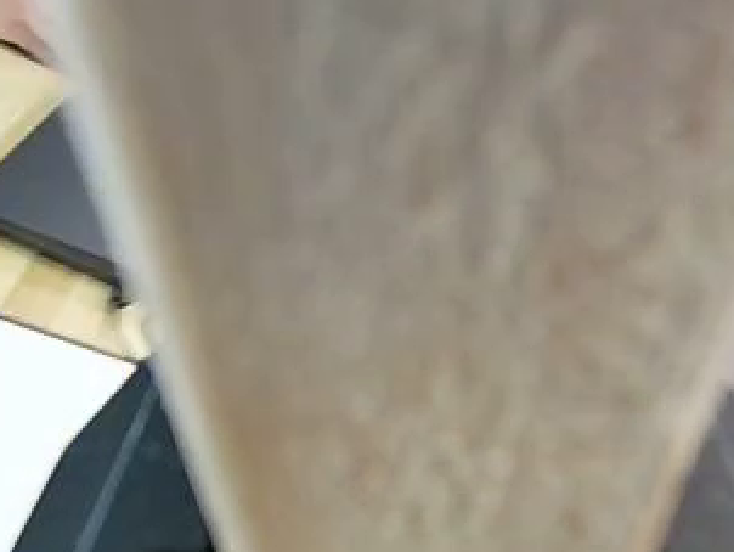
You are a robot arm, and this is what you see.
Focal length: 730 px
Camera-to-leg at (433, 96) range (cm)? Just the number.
3.7

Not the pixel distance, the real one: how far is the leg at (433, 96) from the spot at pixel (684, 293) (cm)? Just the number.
1.9

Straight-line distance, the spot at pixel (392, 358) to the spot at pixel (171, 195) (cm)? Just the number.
1.6

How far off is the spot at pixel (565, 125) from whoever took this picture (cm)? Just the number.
3.7

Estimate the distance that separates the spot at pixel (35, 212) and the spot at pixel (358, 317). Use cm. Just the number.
62.6

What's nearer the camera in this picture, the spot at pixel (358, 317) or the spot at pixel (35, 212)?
spot at pixel (358, 317)

